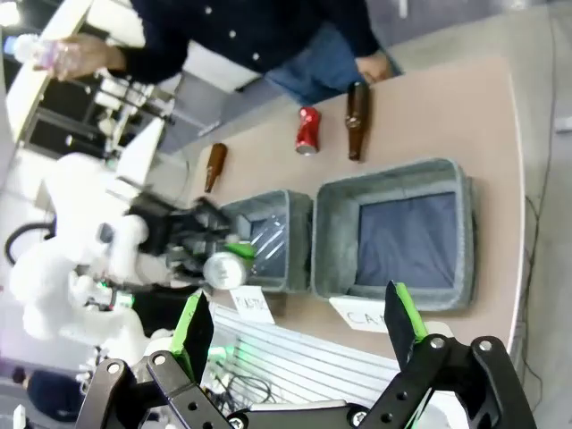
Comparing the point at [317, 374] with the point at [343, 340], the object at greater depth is the point at [317, 374].
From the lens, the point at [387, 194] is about 60.1 cm away.
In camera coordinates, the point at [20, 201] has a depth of 411.2 cm.
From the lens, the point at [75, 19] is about 404.3 cm away.
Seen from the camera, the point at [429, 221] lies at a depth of 54.1 cm.
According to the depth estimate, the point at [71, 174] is 42.7 cm from the camera.
